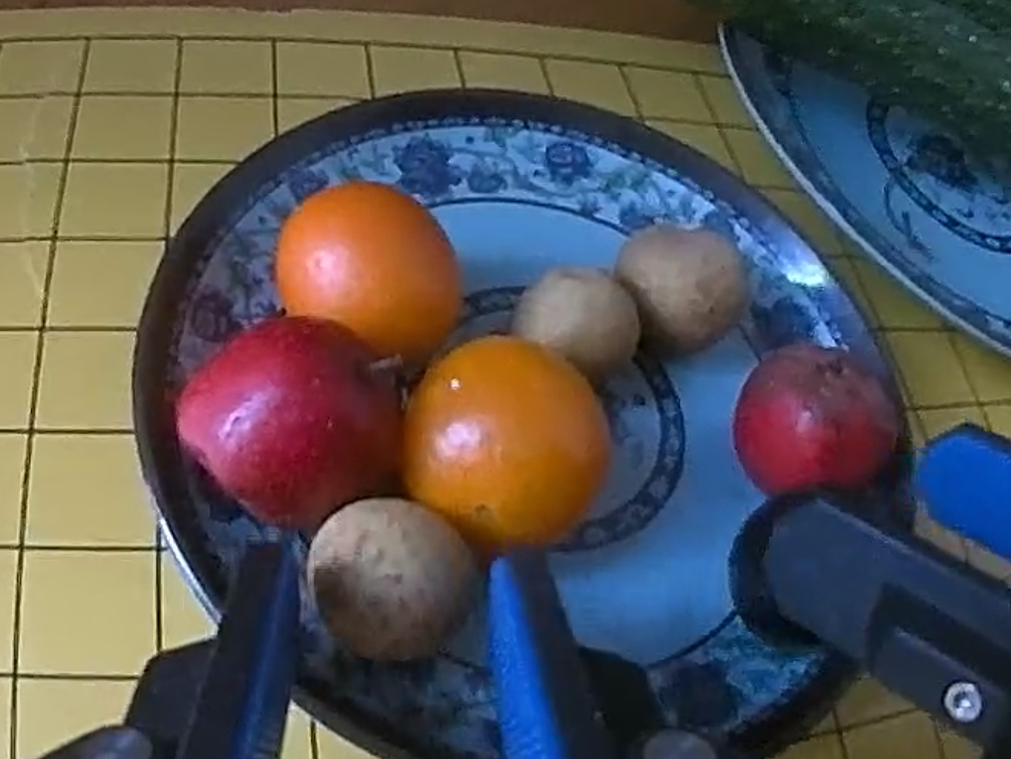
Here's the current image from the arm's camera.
Suppose the small brown round fruit at pixel column 685, row 278 and the small brown speckled fruit at pixel column 388, row 569 swapped positions. From the camera's view, which side of the small brown speckled fruit at pixel column 388, row 569 would the small brown round fruit at pixel column 685, row 278 sit on, left or right?
A. right
B. left
B.
After rotating the image a quarter turn to the left, would the small brown speckled fruit at pixel column 388, row 569 sit below or above the small brown round fruit at pixel column 685, row 278?
A. above
B. below
B.
If you convert top-origin pixel y to y-up coordinates using y' = height - y, which has the smaller y', the small brown speckled fruit at pixel column 388, row 569 or the dark fruit at pixel column 293, row 417?
A. the small brown speckled fruit
B. the dark fruit
A.
